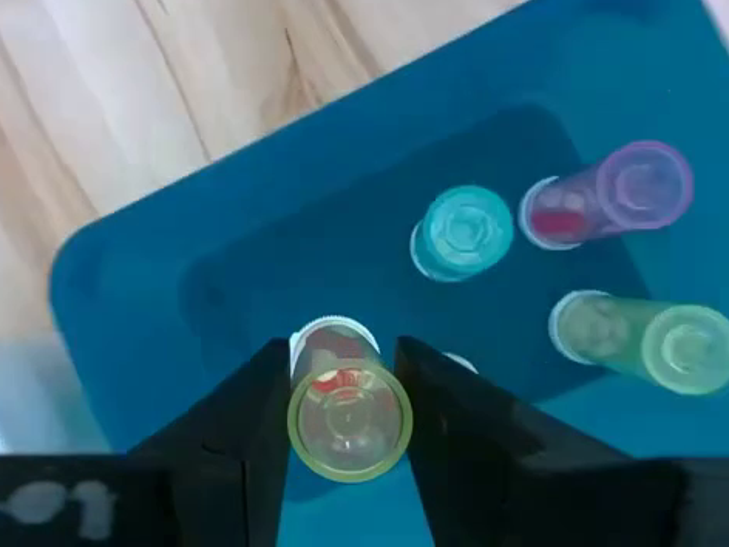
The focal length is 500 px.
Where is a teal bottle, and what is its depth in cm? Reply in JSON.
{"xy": [464, 235], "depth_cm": 12.6}
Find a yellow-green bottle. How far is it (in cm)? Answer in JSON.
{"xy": [348, 421], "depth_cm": 8.6}
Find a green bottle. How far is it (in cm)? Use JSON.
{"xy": [647, 337], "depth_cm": 12.3}
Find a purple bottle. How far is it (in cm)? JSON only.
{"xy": [609, 192], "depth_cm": 12.3}
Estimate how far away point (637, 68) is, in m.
0.141
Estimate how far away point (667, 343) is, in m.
0.121
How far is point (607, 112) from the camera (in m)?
0.164
